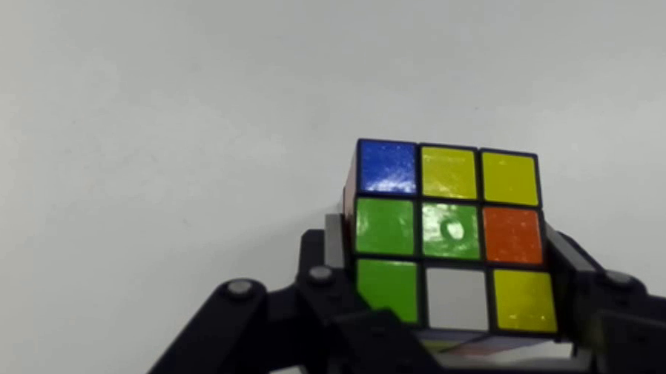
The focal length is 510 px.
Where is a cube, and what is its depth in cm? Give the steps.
Position in the image: (523, 286)
Opposite edges: (525, 271), (525, 331)
Apparent size = 331 - 271 = 60 px
Physical size ~ 1.7 cm
Depth = focal length * physical size / apparent size = 510 * 1.7 / 60 = 14.4 cm
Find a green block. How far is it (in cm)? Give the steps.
Position in the image: (384, 215)
Opposite edges: (356, 225), (414, 227)
Apparent size = sqrt((414 - 356)**2 + (227 - 225)**2) = 58 px
Physical size ~ 1.7 cm
Depth = focal length * physical size / apparent size = 510 * 1.7 / 58 = 14.9 cm
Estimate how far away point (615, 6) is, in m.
0.24
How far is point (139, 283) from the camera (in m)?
0.18
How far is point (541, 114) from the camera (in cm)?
21.6
